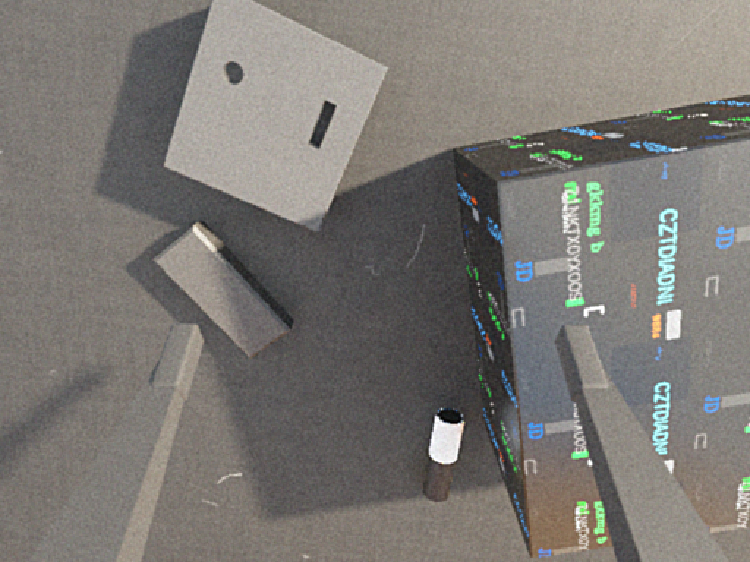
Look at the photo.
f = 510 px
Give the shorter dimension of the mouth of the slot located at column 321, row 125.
About 0.5 cm.
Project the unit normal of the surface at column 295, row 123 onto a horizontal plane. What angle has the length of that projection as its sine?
About 0 deg.
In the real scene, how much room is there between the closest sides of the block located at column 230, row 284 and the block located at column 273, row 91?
About 2.3 cm.
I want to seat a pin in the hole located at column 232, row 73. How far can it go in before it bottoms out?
About 0.4 cm.
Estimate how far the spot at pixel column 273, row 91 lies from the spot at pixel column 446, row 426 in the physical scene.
About 17.2 cm.
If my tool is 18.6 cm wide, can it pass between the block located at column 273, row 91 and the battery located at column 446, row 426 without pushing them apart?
No.
